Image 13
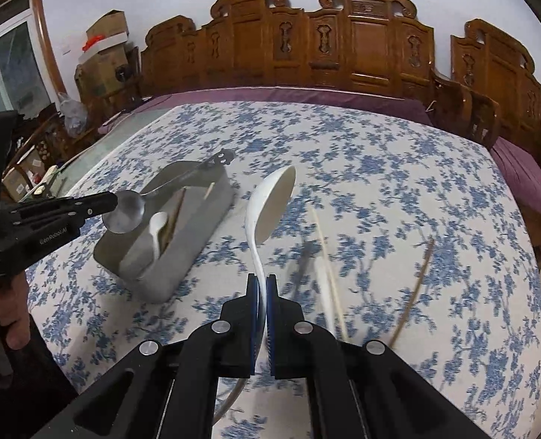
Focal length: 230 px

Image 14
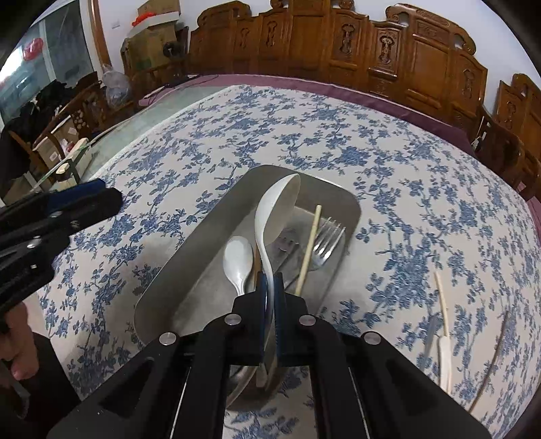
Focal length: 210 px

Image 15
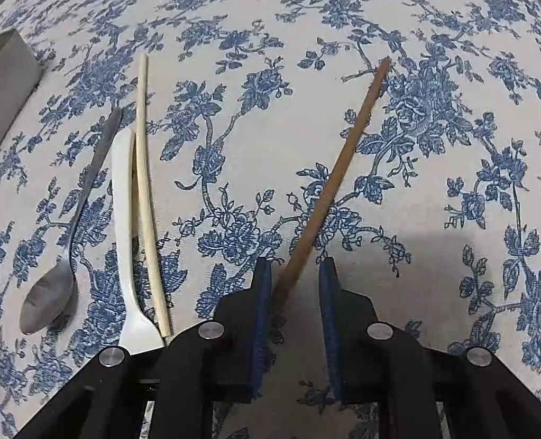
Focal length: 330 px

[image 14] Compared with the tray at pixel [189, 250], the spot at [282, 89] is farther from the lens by 33 cm.
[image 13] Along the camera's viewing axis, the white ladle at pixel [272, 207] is 16 cm out.
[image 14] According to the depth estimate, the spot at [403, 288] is 18 cm from the camera.
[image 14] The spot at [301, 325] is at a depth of 8 cm.
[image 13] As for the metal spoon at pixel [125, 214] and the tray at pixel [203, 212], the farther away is the tray.
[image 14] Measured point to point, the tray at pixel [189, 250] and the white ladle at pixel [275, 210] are 9 cm apart.
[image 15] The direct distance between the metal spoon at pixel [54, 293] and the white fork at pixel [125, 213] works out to 6 cm.
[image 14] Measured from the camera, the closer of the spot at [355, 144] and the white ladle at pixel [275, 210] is the white ladle at pixel [275, 210].
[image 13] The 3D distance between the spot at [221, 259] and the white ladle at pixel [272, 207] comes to 15 cm.
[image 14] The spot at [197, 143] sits 36 cm from the camera.
